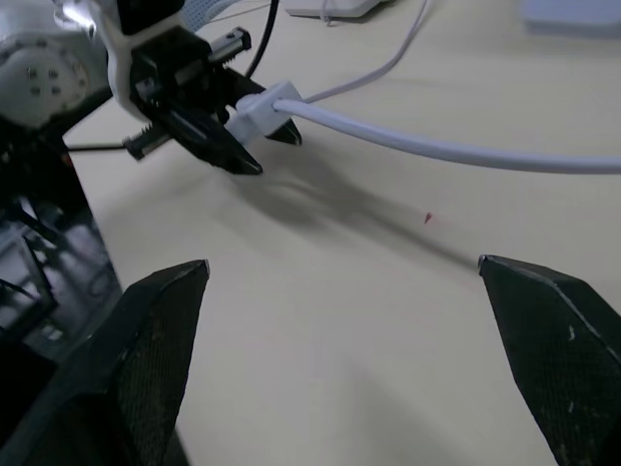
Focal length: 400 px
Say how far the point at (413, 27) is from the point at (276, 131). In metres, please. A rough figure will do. I get 0.19 metres.
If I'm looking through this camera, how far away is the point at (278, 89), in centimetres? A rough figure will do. About 19 centimetres.
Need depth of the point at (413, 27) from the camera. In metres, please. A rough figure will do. About 0.35 metres from the camera.
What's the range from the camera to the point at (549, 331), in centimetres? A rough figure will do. The camera is 7 centimetres from the point at (549, 331).
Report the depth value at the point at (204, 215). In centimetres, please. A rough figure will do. 29 centimetres or so.
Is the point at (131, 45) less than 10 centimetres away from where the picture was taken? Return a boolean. false
